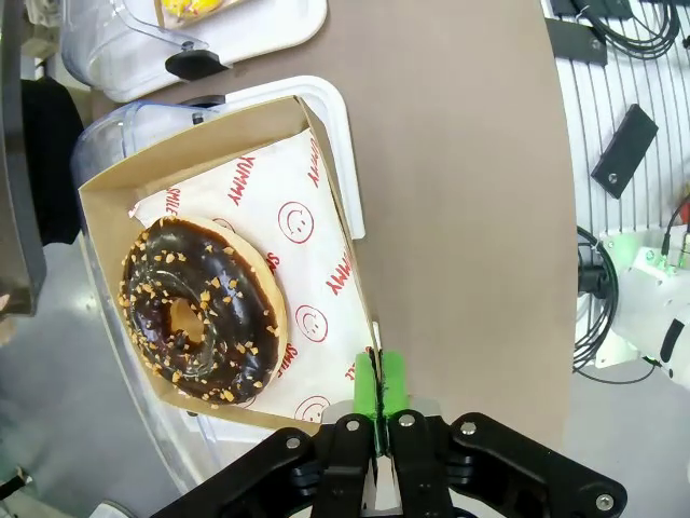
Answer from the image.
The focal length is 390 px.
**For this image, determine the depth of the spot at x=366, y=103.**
Looks like 39.6 centimeters.

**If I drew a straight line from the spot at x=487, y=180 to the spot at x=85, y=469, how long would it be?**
Looks like 297.9 centimeters.

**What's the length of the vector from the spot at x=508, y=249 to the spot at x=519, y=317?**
roughly 8.6 centimeters

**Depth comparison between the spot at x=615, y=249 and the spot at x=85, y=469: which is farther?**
the spot at x=85, y=469

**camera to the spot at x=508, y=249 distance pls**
41.6 centimeters from the camera.

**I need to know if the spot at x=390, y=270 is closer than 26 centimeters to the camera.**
No.

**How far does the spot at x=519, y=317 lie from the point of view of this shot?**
I'd estimate 43.5 centimeters.

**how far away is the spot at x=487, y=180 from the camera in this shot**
Depth: 40.0 centimeters.

